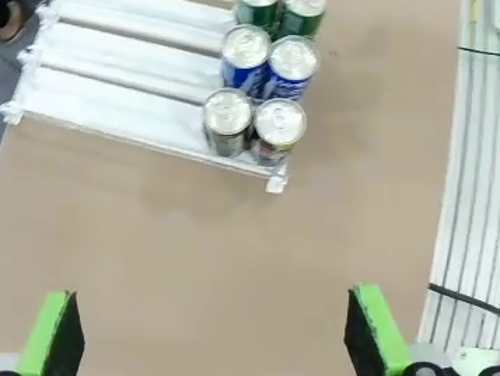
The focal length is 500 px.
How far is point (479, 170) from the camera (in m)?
0.77
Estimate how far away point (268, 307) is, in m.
0.60
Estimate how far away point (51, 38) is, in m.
0.68
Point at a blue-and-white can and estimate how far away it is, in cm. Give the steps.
Location: (245, 45)
Edge pixels: (222, 56), (265, 64)
Span in the image = sqrt((265 - 222)^2 + (64 - 56)^2) = 44 px
Physical span: about 4.6 cm
Distance from the camera = focal length * physical span / span in the image = 500 * 4.6 / 44 = 52.3 cm
